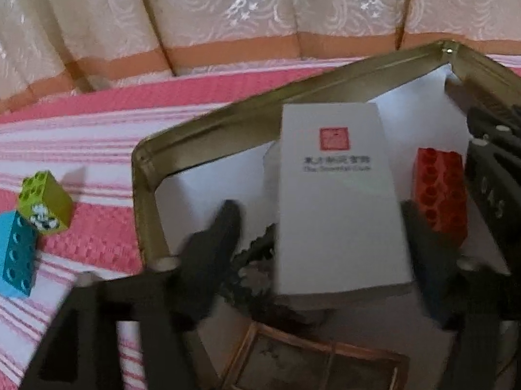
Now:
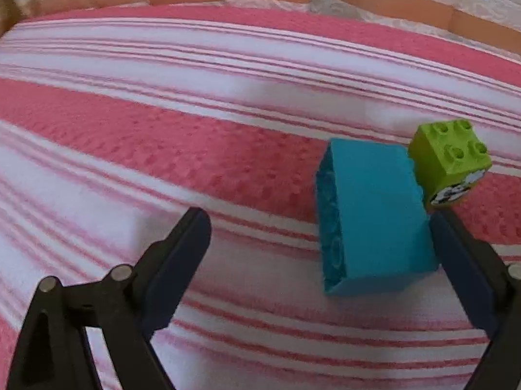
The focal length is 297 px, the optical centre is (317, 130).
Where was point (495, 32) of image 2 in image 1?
[213, 51]
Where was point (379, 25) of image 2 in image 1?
[114, 89]
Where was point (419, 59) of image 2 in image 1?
[119, 113]
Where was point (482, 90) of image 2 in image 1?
[157, 124]
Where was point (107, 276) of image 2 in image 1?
on the gripper
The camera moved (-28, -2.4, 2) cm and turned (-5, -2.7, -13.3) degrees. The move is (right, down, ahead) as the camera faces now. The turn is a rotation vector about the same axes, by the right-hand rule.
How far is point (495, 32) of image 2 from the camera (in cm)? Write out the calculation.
Same point in image 1: (213, 51)
Lens distortion: too large to triangulate
Depth ~ 28.4 cm
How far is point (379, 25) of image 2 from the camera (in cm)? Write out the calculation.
Same point in image 1: (114, 89)
Lens distortion: too large to triangulate
Depth ~ 28.7 cm
